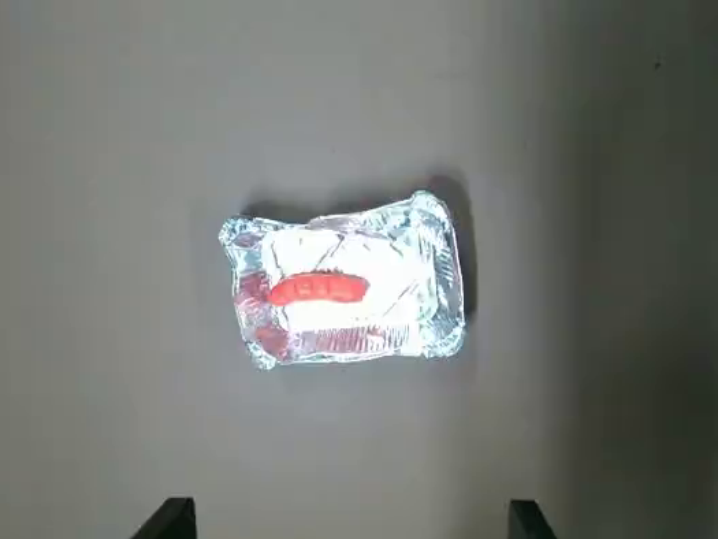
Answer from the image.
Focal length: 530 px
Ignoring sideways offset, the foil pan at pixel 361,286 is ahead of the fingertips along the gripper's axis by 39.1 cm.
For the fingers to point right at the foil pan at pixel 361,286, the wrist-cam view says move up.
